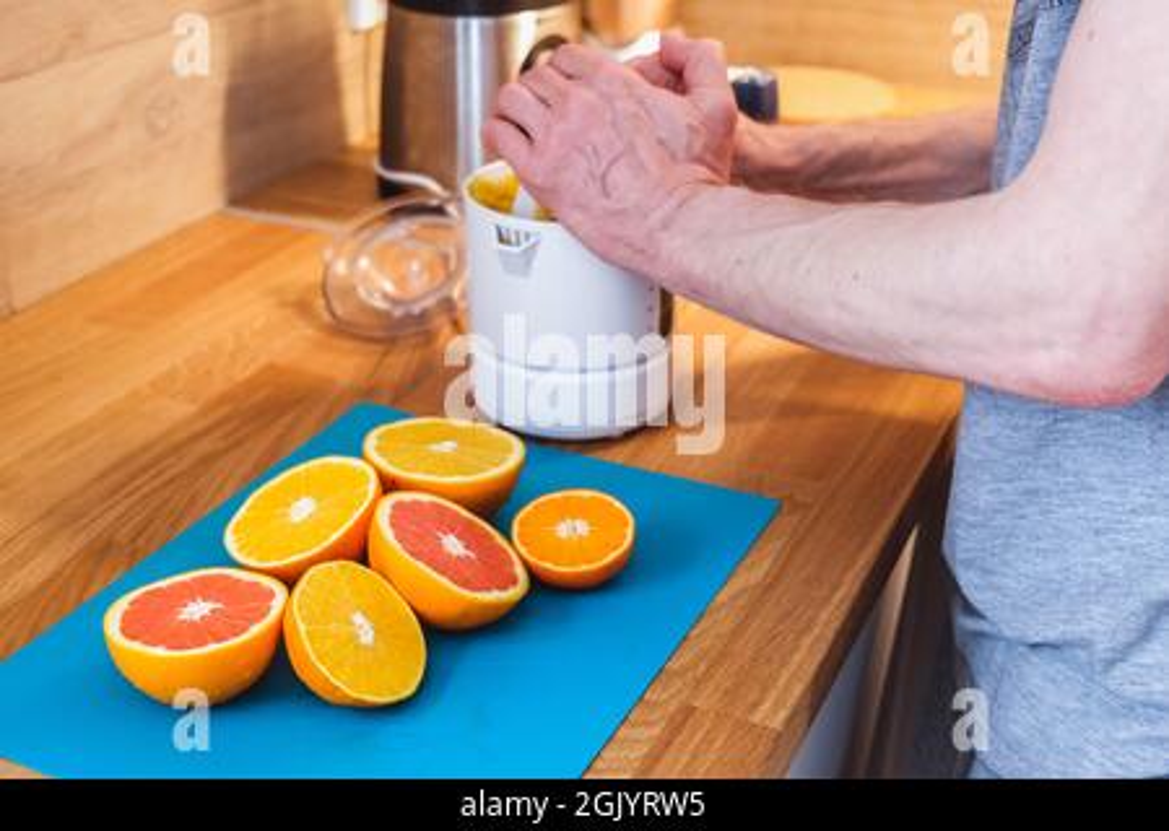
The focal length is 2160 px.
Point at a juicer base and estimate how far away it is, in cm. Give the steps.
Position in the image: (572, 398)
Edges: (476, 396), (668, 401)
Apparent size = √((668 - 476)² + (401 - 396)²) = 192 px
True size ≈ 11.9 cm
Depth = focal length · true size / apparent size = 2160 · 11.9 / 192 = 133.9 cm
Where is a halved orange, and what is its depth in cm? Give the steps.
Position in the image: (196, 632)
Edges: (110, 650), (281, 614)
Apparent size = √((281 - 110)² + (650 - 614)²) = 175 px
True size ≈ 9.0 cm
Depth = focal length · true size / apparent size = 2160 · 9.0 / 175 = 111.1 cm
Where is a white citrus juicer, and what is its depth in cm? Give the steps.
Position in the image: (557, 325)
Edges: (463, 185), (627, 429)
Apparent size = √((627 - 463)² + (429 - 185)²) = 294 px
True size ≈ 18.1 cm
Depth = focal length · true size / apparent size = 2160 · 18.1 / 294 = 133.0 cm
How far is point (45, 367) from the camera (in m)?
1.425
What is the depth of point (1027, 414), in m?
1.226
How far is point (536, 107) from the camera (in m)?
1.326
